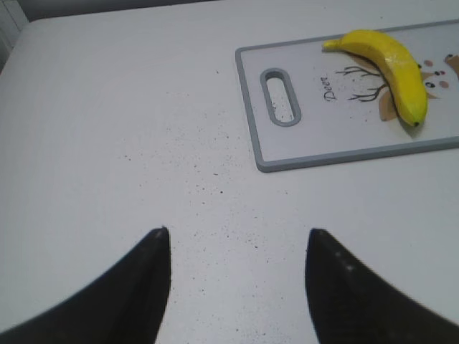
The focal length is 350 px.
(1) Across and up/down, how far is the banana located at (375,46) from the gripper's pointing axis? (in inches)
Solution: You'd move 7.3 inches right and 2.0 inches up.
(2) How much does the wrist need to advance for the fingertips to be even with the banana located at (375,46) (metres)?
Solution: About 0.390 metres.
